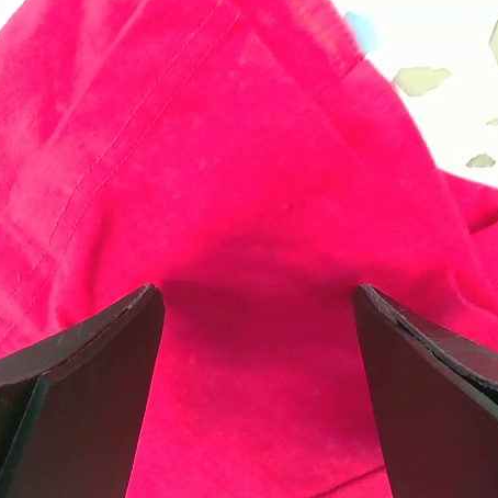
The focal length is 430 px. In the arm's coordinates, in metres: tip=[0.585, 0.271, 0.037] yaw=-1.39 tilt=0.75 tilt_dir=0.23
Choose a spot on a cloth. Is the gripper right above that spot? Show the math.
Cloth: at (189, 133)
Going straight down, the gripper lands at: (256, 292)
Offset right in the picture ≈ -0.021 m
Offset up in the picture ≈ 0.054 m
Picture right, in the arm's axes = (cos(yaw), sin(yaw)) = (cos(-1.39), sin(-1.39)) = (0.180, -0.984)
Picture up, in the arm's axes = (-sin(yaw), cos(yaw)) = (0.984, 0.180)
Move = offset right × picture right + offset up × picture up = -0.021 × (0.180, -0.984) + 0.054 × (0.984, 0.180) = (0.049, 0.030) m
Target = tip + move = (0.585, 0.271) + (0.049, 0.030) = (0.634, 0.301) m
Length of the move = √(0.049² + 0.030²) = 0.057 m
Lined up (within 0.02 m)? 0.057 ≥ 0.02, so no
